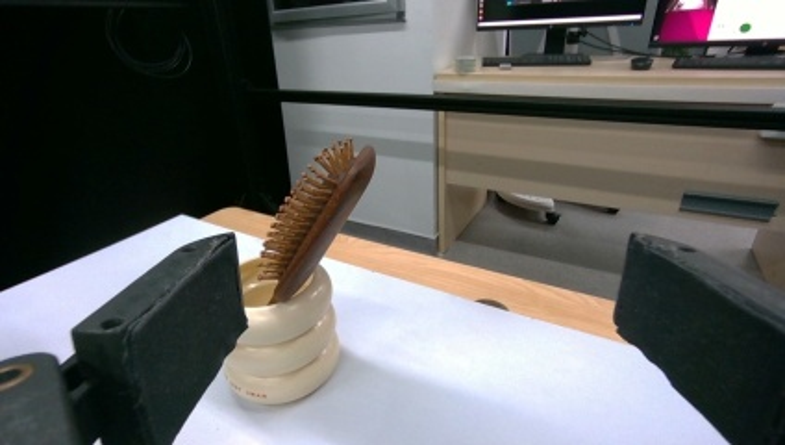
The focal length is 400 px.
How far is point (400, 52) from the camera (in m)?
1.418
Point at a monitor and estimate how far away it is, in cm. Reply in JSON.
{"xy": [702, 23], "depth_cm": 123.9}
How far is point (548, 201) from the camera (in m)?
1.877
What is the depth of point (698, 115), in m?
0.861
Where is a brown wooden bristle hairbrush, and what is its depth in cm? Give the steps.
Location: (319, 203)
Endpoints: (286, 202), (335, 234)
Apparent span = √((335 - 286)² + (234 - 202)²) = 59 px
True span ≈ 4.2 cm
Distance = focal length · true span / apparent span = 400 · 4.2 / 59 = 28.5 cm
